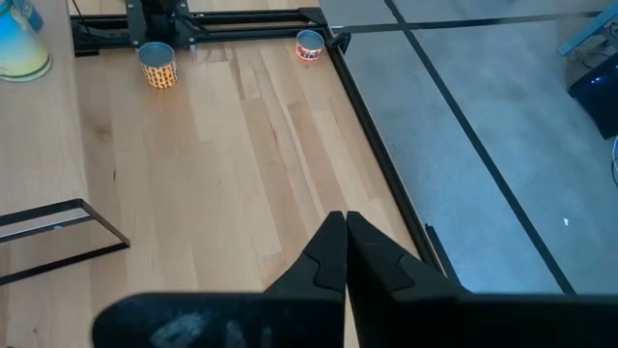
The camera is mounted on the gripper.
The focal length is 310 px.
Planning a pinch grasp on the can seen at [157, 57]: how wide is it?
6.3 cm

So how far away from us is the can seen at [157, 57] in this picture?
58.2 cm

